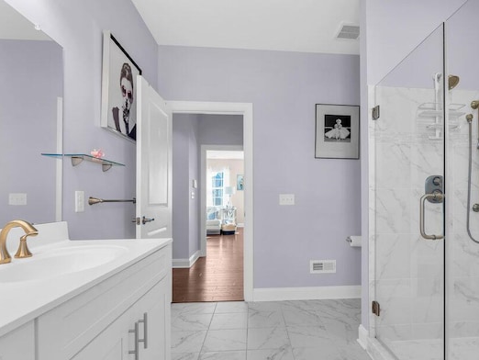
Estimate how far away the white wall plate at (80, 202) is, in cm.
153.8
